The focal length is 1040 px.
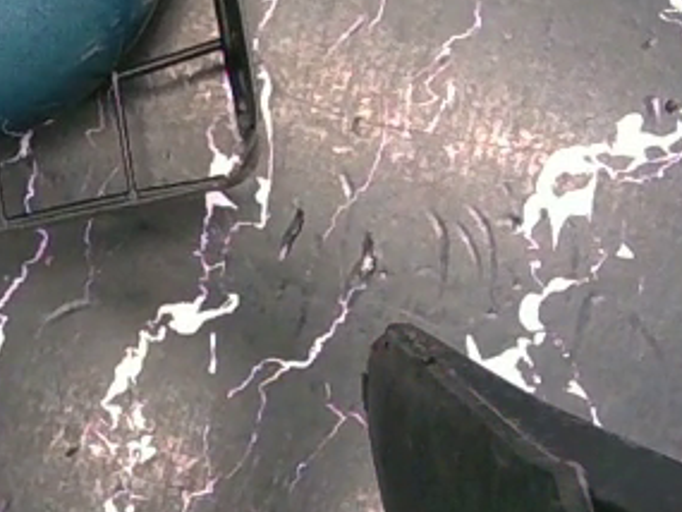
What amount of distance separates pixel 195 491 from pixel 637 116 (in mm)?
157

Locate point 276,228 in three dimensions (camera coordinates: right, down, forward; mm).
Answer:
(-19, -8, 291)

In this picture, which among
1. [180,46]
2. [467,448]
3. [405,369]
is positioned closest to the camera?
[467,448]

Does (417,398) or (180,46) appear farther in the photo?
(180,46)

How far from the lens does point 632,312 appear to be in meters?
0.297

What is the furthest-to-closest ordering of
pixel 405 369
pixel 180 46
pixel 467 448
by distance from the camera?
pixel 180 46, pixel 405 369, pixel 467 448

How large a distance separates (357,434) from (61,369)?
85 mm

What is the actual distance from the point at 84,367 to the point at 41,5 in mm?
114

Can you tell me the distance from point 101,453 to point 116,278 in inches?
1.98

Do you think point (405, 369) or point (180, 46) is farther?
point (180, 46)

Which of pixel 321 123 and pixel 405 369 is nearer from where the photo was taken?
pixel 405 369

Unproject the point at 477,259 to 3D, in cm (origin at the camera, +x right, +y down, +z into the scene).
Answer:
(3.5, 0.1, 29.4)

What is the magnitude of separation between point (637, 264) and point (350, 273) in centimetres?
7.5

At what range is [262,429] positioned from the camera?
11.54 inches

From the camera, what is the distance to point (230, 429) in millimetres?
293

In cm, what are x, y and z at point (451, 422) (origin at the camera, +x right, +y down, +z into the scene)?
(1.1, 1.8, 11.7)

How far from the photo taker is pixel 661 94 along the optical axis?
11.60 inches

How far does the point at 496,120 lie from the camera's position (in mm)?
293

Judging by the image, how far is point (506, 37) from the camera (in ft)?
0.957

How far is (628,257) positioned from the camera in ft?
0.972

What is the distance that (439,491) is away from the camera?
123 mm

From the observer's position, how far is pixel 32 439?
0.951 ft

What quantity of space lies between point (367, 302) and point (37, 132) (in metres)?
0.104
